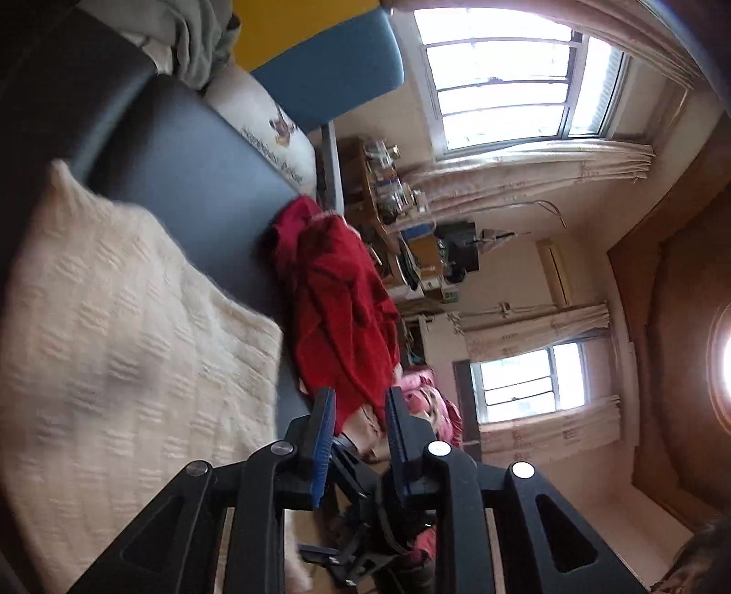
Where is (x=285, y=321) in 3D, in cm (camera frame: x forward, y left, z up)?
(41.4, 11.1, -0.6)

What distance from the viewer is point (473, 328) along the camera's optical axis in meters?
3.025

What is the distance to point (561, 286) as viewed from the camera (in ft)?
8.516

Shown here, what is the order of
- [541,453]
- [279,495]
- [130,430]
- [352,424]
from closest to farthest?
[279,495] → [130,430] → [352,424] → [541,453]

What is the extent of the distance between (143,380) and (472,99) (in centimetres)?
177.5

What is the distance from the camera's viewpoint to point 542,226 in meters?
2.401

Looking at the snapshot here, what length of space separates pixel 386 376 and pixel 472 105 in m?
1.563

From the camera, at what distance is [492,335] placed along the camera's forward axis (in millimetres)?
2918

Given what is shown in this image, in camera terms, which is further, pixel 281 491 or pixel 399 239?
pixel 399 239

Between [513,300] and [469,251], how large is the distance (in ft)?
2.772

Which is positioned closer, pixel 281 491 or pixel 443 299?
pixel 281 491

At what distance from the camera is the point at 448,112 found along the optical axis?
1236 mm

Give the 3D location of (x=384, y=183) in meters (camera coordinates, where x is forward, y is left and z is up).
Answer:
(1.319, -0.128, 0.685)

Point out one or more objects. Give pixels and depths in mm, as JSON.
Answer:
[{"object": "red garment", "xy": [343, 301], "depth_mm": 463}]

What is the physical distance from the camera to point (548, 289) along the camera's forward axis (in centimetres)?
271.4

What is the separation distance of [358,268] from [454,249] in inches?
93.85

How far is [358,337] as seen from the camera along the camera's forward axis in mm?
501

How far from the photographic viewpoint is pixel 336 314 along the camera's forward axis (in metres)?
0.454
